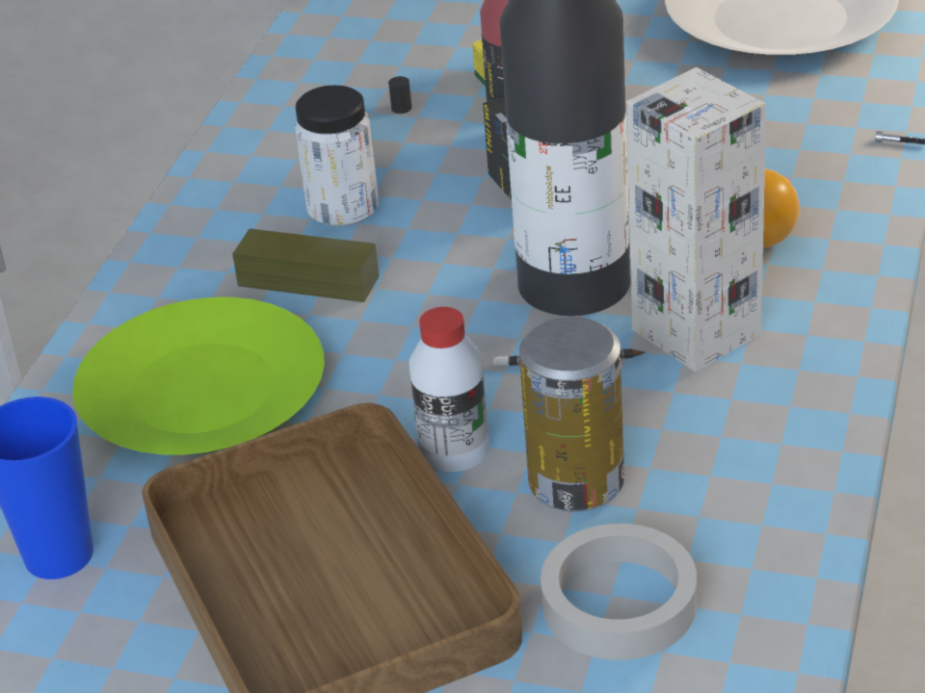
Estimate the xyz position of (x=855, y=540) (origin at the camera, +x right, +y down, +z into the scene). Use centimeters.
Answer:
(25.8, 12.8, 132.7)

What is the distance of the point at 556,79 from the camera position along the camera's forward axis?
141.6cm

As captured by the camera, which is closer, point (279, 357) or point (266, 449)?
point (266, 449)

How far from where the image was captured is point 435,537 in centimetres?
135.4

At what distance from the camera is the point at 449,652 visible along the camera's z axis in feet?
4.059

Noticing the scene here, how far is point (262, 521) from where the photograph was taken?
1379mm

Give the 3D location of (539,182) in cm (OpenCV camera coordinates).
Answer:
(5.6, -12.0, 147.5)

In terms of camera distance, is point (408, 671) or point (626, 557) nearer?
point (408, 671)

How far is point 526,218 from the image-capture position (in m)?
1.506

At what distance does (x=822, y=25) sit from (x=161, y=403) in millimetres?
747

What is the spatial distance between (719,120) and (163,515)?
46.7 centimetres

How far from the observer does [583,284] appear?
152.5 cm

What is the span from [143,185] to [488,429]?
1972 millimetres

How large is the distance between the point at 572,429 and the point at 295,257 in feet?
1.149

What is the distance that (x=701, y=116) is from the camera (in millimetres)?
1375

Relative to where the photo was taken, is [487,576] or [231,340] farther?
[231,340]

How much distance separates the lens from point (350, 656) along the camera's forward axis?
1.273 meters
